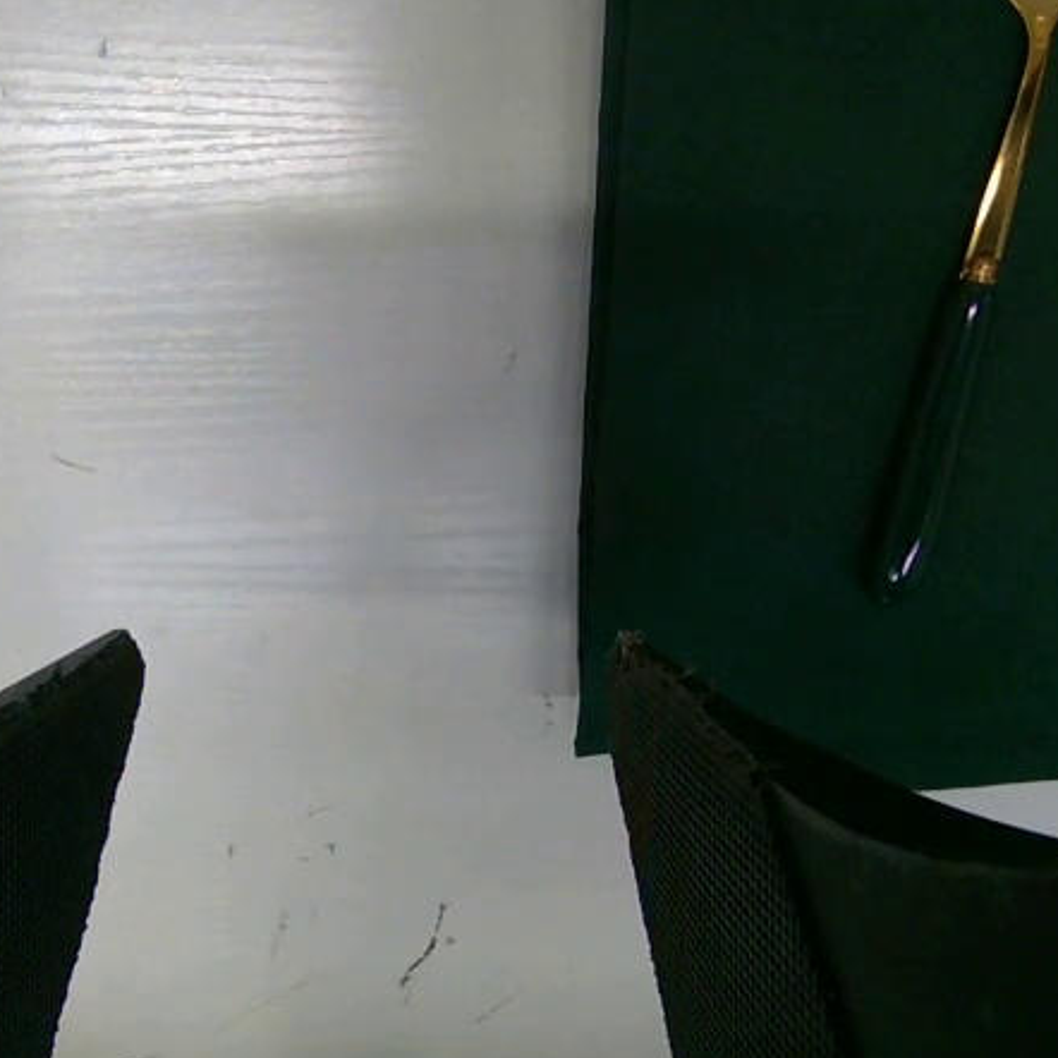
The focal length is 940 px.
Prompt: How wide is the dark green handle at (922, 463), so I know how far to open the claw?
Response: Close to 0.6 inches.

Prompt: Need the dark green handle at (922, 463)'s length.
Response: It comes to about 3.2 inches.

